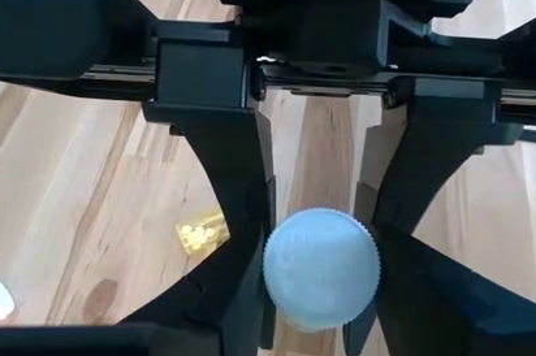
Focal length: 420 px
depth at the white cap at (320, 263): 9.1 centimetres
the white cap at (320, 263)_width: 2.5 centimetres
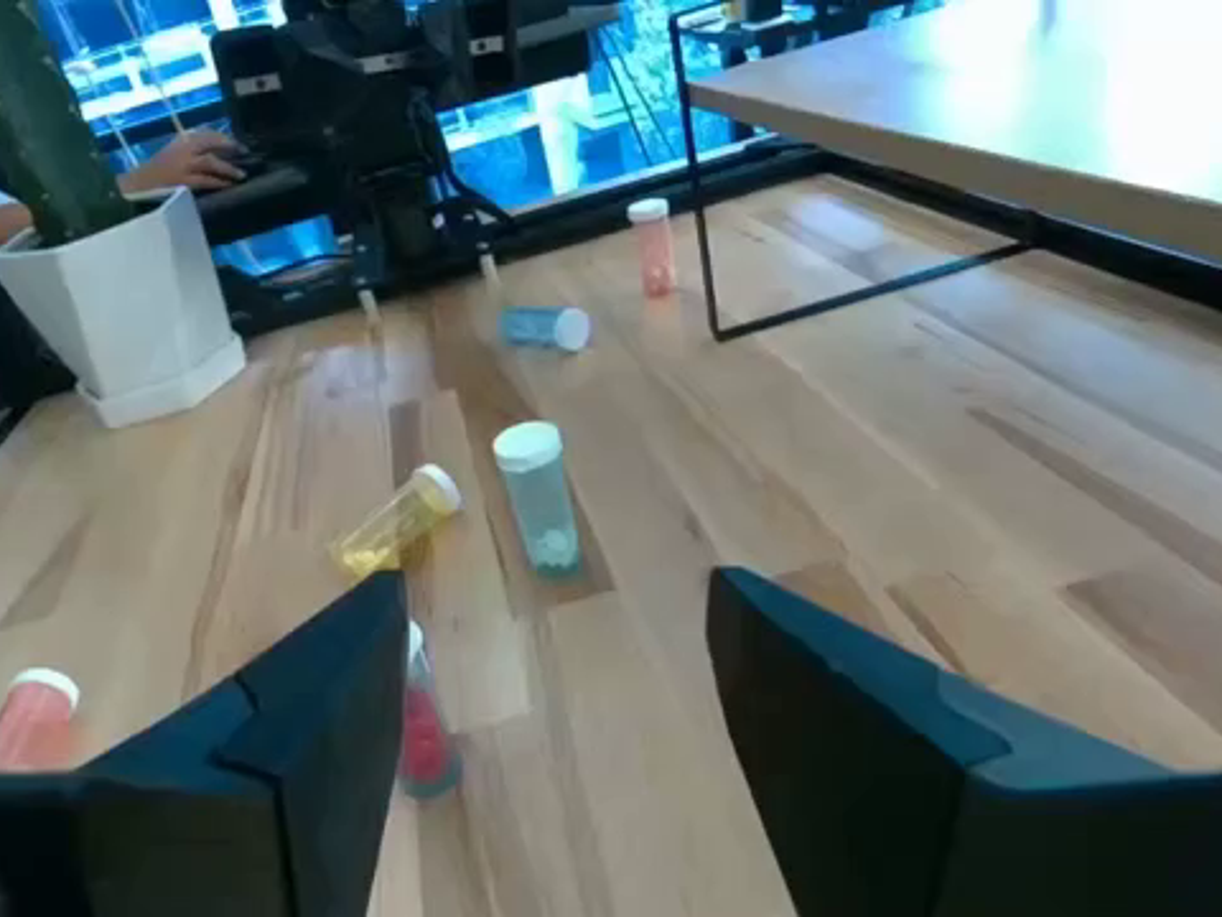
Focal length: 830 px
depth at the white cap at (530, 444): 32.0 centimetres
the white planter at (115, 294)_width: 12.6 centimetres
